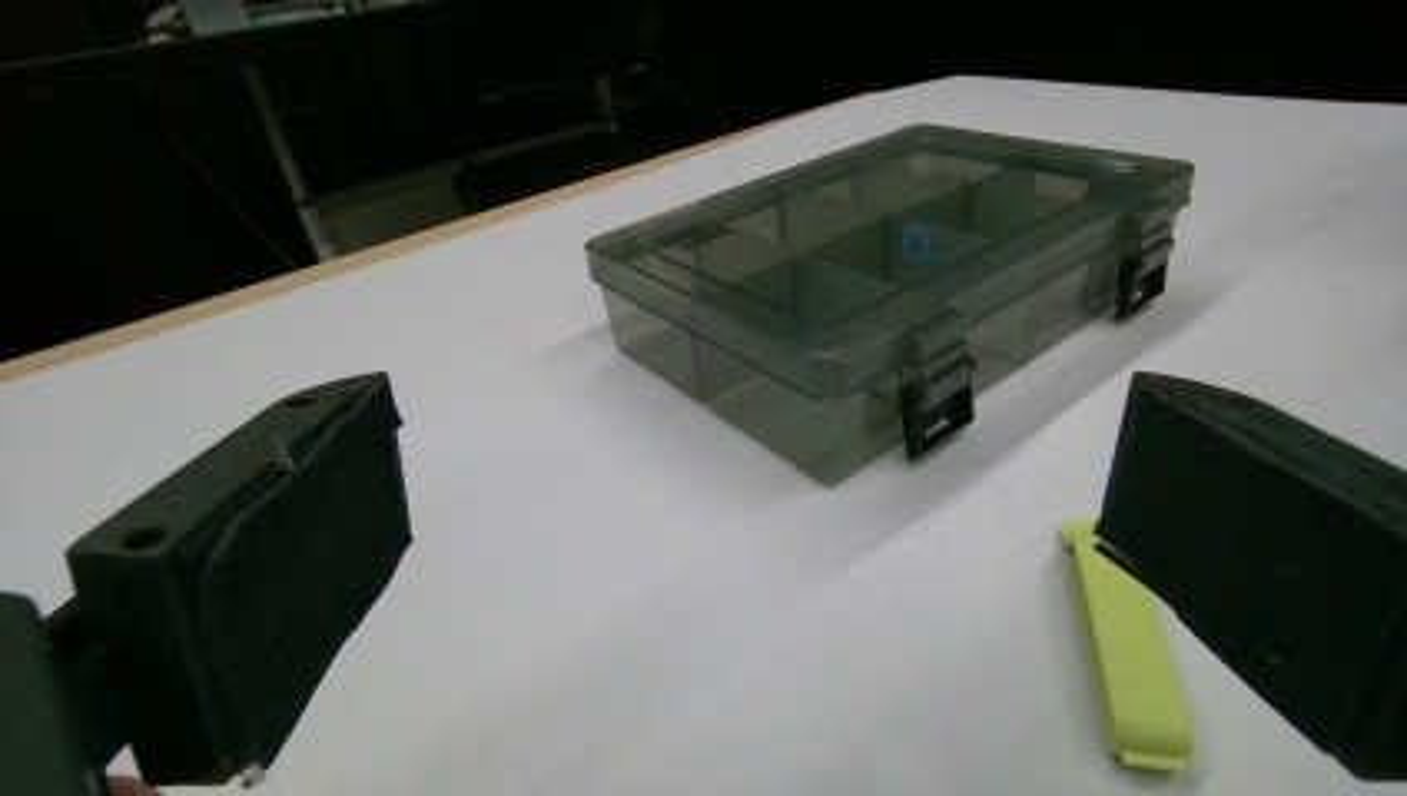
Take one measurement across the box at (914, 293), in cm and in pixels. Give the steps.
Actual size ≈ 21.0 cm
Opposite edges: (667, 380), (1187, 198)
Size in the image = √((1187 - 667)² + (380 - 198)²) = 551 px
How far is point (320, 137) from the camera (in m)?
1.617
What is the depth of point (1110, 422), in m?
0.224
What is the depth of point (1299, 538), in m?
0.065
